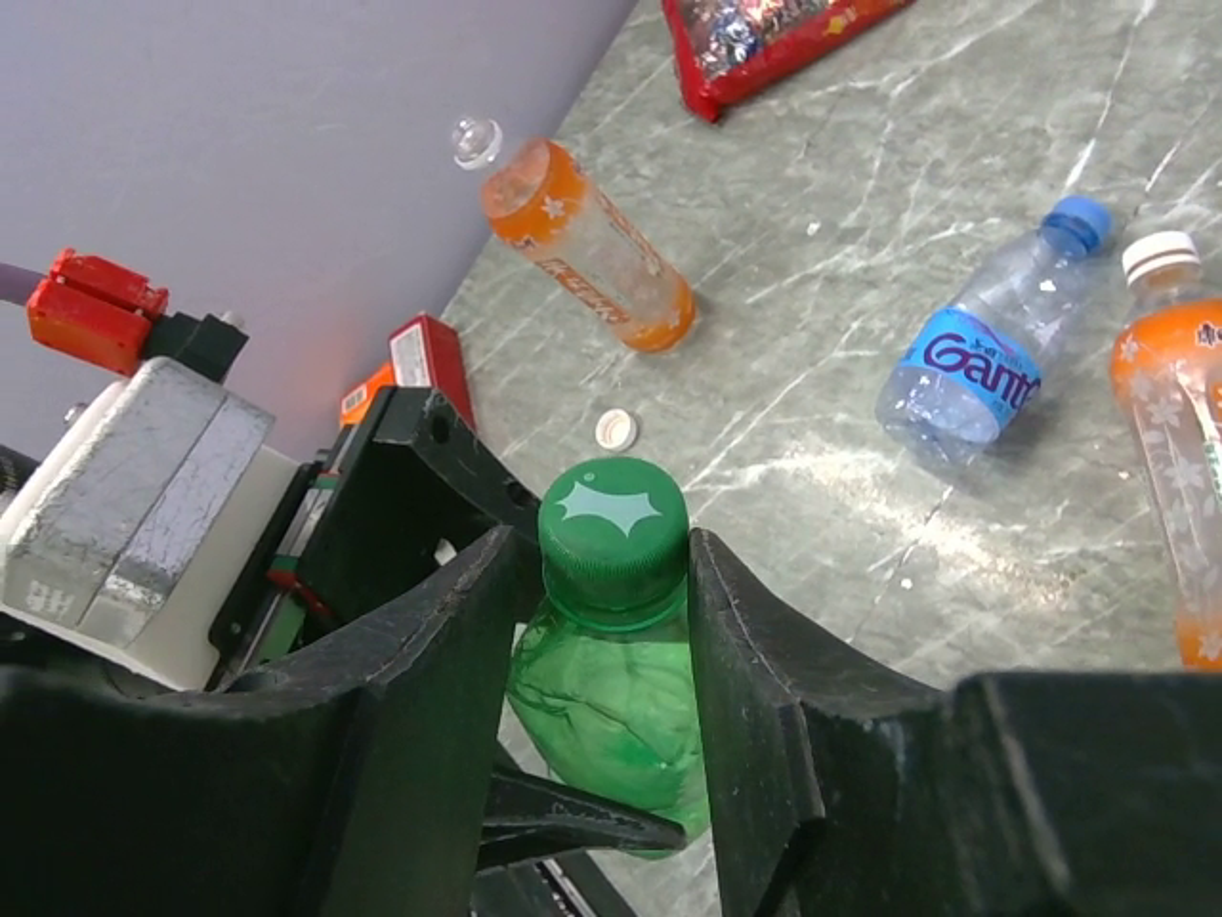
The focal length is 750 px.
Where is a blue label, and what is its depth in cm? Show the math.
Position in the image: (957, 344)
Endpoints: (922, 330), (1028, 398)
Size in the image = sqrt((1028 - 922)^2 + (398 - 330)^2) = 126 px
True size ≈ 6.3 cm
Depth = focal length * true size / size in the image = 750 * 6.3 / 126 = 37.5 cm
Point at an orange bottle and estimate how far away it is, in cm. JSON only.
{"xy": [1169, 352], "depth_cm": 33.0}
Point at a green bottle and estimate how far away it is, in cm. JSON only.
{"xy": [600, 677], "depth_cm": 17.4}
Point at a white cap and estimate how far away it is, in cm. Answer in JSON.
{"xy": [1165, 249], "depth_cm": 35.8}
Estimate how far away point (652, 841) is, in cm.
20.1
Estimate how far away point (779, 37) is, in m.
0.562
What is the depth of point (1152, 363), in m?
0.335
